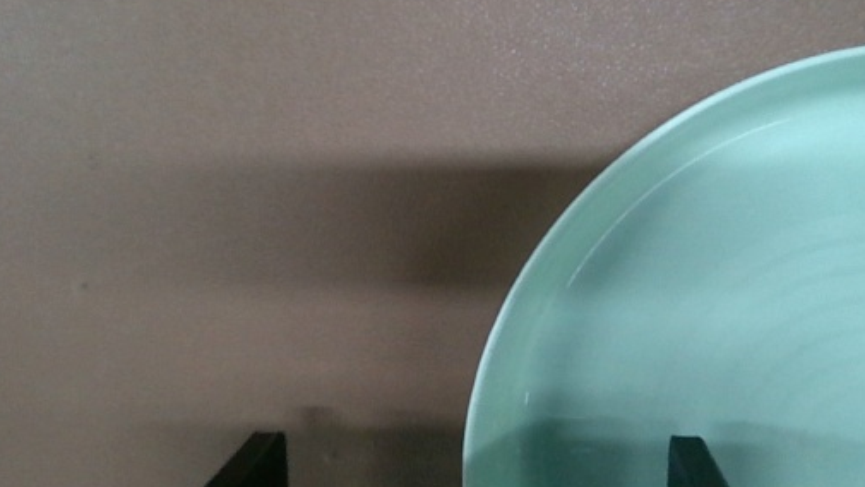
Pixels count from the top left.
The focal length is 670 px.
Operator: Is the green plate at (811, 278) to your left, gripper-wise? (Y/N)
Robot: N
